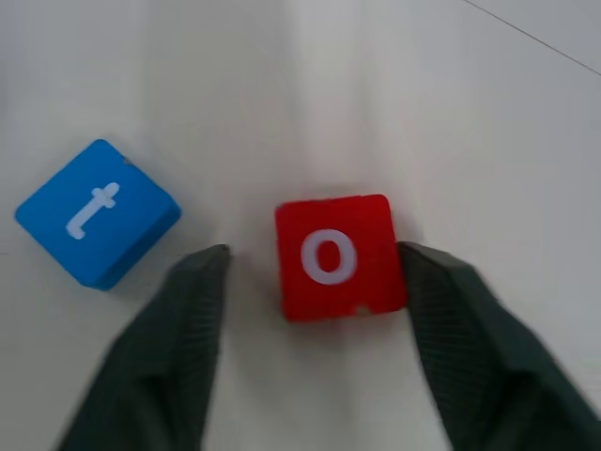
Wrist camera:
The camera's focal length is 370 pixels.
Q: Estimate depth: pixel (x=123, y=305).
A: 112 mm
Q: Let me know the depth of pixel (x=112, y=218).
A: 106 mm
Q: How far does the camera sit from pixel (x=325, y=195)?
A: 124 mm
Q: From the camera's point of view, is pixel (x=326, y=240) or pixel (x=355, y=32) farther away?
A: pixel (x=355, y=32)
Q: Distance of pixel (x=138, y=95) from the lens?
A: 133 mm
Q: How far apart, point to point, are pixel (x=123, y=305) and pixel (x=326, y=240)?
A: 65 mm
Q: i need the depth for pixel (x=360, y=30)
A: 144 mm
